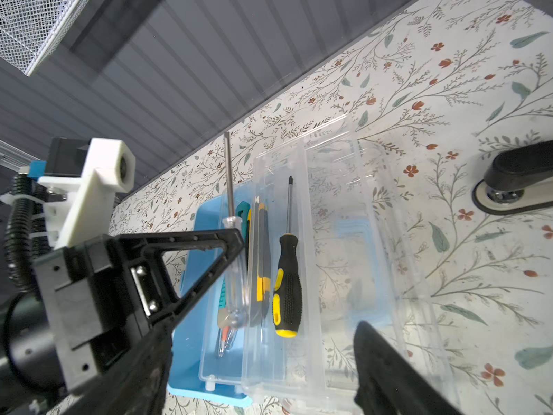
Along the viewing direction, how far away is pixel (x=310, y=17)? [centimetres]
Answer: I'd say 48.2 cm.
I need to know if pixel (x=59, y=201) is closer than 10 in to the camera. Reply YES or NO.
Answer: YES
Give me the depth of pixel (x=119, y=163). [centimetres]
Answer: It's about 16.0 cm away.
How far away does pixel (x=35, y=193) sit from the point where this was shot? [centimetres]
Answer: Roughly 14.5 cm from the viewpoint.
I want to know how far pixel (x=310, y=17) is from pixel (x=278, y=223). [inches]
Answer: 17.7 in or so.
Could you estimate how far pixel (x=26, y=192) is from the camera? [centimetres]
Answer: 14.2 cm or so.
